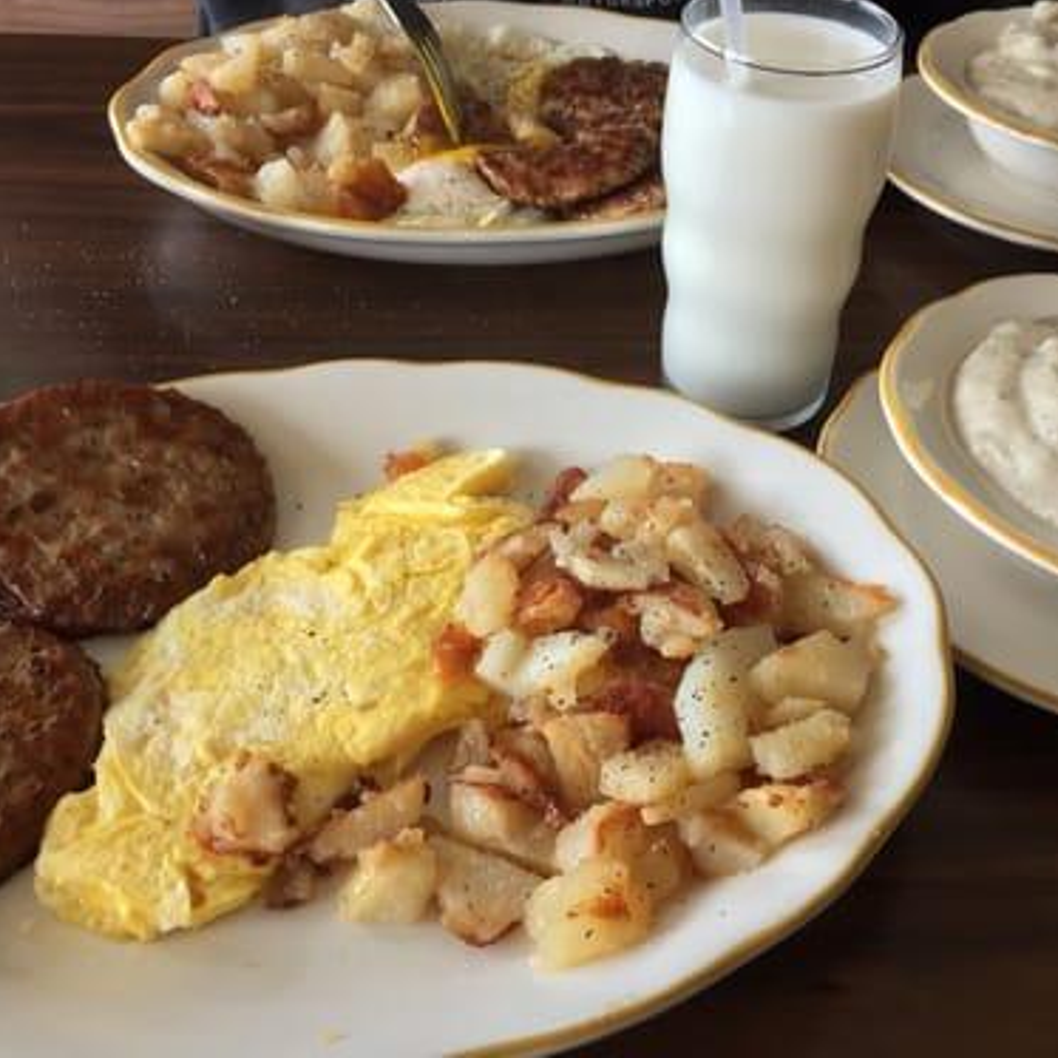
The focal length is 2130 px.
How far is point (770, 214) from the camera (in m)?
0.759
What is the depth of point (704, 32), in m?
0.762
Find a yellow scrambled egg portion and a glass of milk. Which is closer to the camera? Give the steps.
Yellow scrambled egg portion: at (273, 696), depth ≈ 66.7 cm
Glass of milk: at (772, 194), depth ≈ 75.3 cm
Comparison: 66.7 < 75.3
Closer: yellow scrambled egg portion
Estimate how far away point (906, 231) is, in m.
0.922
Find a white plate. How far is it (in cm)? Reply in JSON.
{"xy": [421, 239], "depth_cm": 83.1}
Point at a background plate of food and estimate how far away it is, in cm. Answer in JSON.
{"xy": [392, 148], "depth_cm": 90.4}
